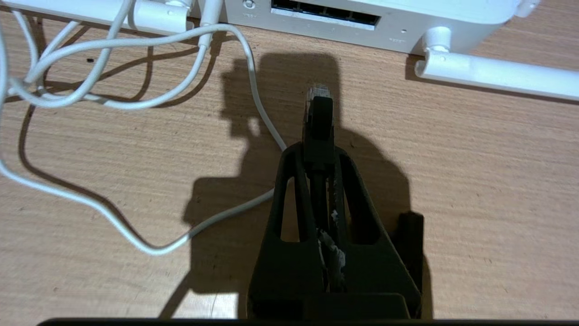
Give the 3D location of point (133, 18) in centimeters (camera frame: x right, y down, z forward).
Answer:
(-7.3, -6.8, 13.3)

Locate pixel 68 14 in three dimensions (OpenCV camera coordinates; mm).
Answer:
(-104, -71, 136)

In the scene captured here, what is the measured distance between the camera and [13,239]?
5.35 inches

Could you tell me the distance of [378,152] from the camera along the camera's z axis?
158mm

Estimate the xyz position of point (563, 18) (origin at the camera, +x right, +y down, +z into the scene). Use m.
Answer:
(0.173, -0.094, 0.185)

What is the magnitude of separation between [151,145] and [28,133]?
6.1 cm

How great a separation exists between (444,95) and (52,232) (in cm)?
21.7

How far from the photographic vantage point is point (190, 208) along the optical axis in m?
0.144

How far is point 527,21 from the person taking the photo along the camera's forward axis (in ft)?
0.599

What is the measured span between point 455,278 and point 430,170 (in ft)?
0.192

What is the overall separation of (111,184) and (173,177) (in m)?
0.030

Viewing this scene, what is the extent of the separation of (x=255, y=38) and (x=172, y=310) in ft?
0.478

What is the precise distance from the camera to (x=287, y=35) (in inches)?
6.53

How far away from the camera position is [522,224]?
0.530 ft

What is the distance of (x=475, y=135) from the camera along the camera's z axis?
0.541 feet

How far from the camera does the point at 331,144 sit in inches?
4.36

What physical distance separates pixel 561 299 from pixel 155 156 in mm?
228

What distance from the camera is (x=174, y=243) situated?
0.139 meters
